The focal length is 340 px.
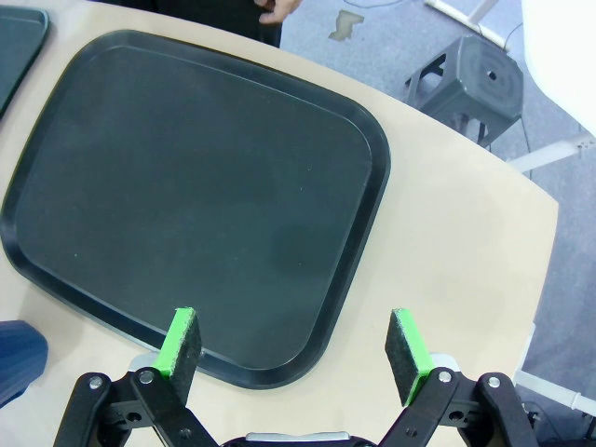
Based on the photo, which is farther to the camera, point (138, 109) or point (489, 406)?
point (138, 109)

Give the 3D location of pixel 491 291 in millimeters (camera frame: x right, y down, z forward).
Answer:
(201, 64, 308)

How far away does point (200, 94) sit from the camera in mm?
287

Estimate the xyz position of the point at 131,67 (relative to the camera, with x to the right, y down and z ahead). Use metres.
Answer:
(-0.168, -0.164, 0.282)

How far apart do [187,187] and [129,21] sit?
0.215 meters

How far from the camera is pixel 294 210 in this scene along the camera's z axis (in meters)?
0.288

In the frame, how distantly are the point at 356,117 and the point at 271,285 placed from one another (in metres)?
0.170

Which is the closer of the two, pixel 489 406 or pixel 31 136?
pixel 489 406

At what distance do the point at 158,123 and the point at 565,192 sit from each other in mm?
1846

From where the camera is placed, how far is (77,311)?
9.73 inches

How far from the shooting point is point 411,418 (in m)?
0.077

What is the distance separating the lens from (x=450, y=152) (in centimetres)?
31.4

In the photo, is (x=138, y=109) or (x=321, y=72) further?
(x=321, y=72)

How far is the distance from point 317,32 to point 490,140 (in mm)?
818

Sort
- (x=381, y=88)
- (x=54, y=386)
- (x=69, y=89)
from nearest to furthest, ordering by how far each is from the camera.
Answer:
(x=54, y=386) < (x=69, y=89) < (x=381, y=88)

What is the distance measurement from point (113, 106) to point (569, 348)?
204.2 cm

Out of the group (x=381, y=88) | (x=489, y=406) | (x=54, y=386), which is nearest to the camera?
(x=489, y=406)

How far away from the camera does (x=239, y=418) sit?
272 millimetres

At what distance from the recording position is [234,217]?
0.925ft

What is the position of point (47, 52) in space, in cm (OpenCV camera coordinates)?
(-29.8, -21.1, 27.5)

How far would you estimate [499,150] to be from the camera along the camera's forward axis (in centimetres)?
129.5

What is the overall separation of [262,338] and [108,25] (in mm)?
372

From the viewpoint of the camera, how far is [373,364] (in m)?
0.290
